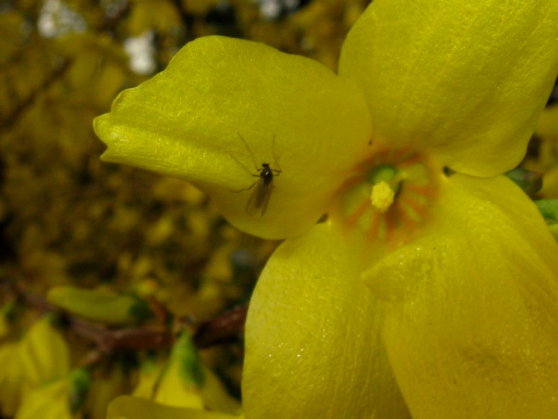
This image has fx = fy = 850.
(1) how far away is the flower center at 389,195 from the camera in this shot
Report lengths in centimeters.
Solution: About 6 centimeters from the camera.
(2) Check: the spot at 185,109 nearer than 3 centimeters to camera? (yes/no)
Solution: No
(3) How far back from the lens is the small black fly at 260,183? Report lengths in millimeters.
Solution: Close to 51 millimeters.
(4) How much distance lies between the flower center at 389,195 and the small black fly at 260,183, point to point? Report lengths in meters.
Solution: ~0.01 meters
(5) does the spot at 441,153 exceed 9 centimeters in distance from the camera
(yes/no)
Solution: No
